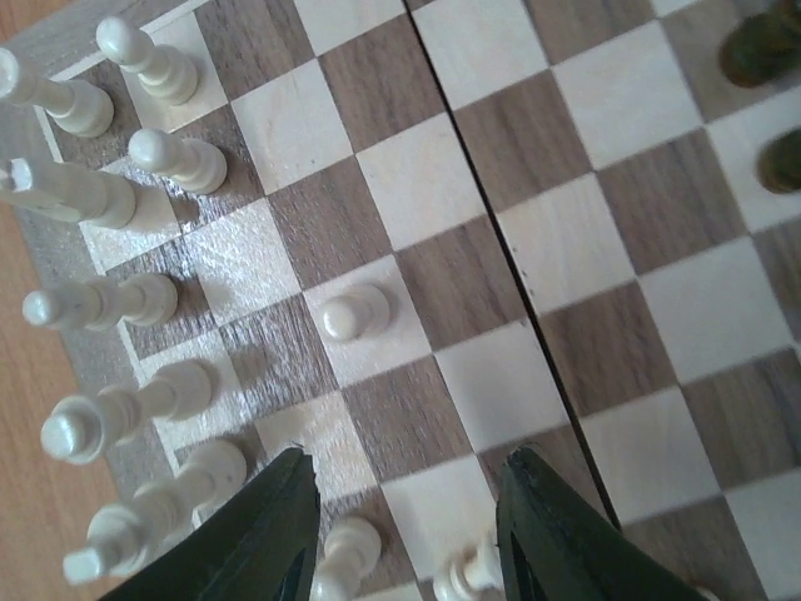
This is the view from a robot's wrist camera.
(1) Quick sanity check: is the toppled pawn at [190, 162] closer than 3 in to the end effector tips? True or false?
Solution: False
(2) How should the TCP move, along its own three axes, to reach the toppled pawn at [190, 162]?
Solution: 2.4 in to the left / 1.9 in up / 2.6 in forward
